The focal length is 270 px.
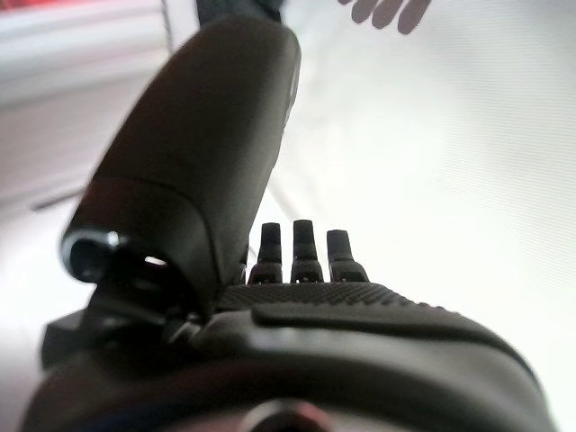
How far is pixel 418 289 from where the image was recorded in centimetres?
39.4

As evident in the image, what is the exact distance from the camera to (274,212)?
0.680 meters

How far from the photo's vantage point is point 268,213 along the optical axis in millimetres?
714

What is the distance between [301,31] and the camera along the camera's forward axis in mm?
403
